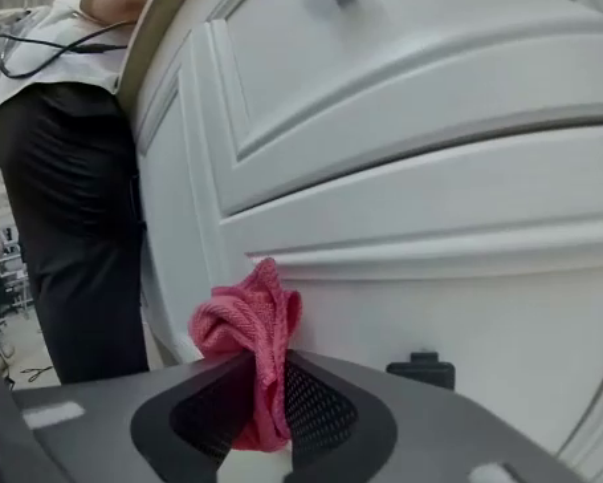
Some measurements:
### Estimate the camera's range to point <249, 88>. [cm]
about 12.2cm

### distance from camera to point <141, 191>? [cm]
about 32.3cm

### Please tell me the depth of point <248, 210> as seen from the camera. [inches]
about 5.6in

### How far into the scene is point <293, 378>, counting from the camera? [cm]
about 8.7cm

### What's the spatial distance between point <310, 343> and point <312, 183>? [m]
about 0.103m

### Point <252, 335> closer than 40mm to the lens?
nope

